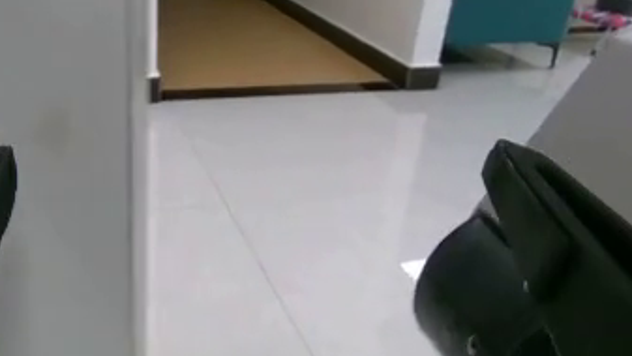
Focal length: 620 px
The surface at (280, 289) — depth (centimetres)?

112.9 centimetres.

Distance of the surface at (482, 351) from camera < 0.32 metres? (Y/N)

Y.

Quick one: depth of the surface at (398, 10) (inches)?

79.5 inches.

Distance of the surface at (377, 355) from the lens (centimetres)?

102.9 centimetres.

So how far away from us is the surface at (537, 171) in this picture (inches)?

5.0 inches.

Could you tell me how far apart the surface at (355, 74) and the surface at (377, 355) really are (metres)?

1.307 metres.

